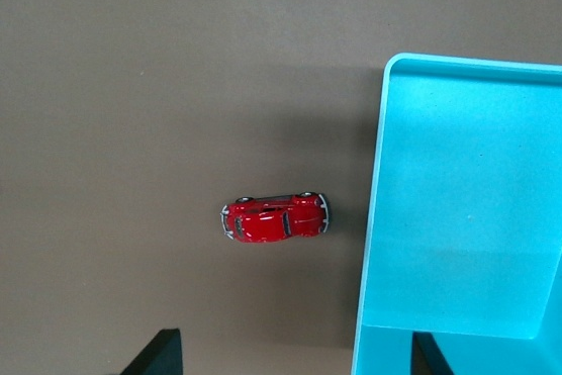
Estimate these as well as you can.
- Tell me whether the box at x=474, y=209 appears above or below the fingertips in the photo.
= above
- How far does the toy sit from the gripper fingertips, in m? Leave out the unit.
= 0.243
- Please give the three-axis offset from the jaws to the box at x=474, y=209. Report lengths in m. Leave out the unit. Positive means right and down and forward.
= [+0.175, -0.018, +0.263]
